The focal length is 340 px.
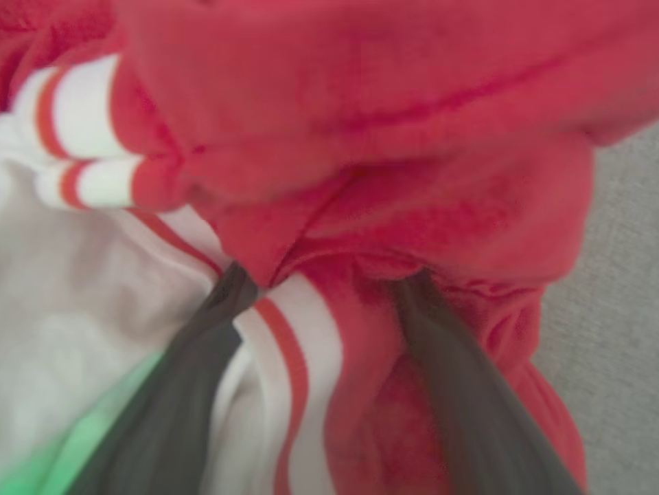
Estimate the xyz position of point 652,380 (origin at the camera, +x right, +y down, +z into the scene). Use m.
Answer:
(0.093, 0.038, 0.091)

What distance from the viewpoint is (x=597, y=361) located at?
9.0 centimetres

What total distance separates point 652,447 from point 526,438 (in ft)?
0.250

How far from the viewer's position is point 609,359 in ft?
0.297

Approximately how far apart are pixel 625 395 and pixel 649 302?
0.090 feet

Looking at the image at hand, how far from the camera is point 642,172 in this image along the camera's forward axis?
92mm

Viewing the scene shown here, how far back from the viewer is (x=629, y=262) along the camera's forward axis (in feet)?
0.300

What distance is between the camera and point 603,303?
9.1cm

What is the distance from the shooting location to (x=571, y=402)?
0.294ft

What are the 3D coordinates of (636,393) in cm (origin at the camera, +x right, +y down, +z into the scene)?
(8.7, 4.2, 9.1)

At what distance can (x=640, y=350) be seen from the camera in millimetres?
91

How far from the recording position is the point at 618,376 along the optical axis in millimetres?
91

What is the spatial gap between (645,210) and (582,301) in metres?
0.034

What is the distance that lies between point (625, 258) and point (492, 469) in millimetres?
76

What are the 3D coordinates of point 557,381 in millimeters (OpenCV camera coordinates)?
(62, 36, 89)

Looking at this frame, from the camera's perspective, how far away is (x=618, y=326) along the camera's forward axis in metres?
0.091
